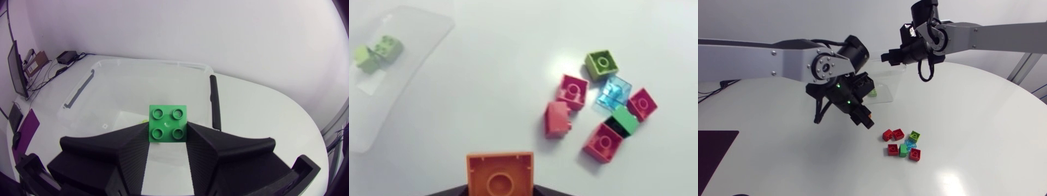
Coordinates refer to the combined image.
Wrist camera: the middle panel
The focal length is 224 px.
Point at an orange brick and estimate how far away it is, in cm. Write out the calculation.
Pixel: (501, 184)
Opposite edges: (467, 186), (533, 184)
Size in the image = √((533 − 467)² + (186 − 184)²) = 66 px
True size ≈ 3.1 cm
Depth = focal length × true size / size in the image = 224 × 3.1 / 66 = 10.5 cm
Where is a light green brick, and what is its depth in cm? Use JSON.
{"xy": [380, 50], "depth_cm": 23.0}
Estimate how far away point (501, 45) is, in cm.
27.8
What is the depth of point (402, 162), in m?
0.25
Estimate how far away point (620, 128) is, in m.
0.22
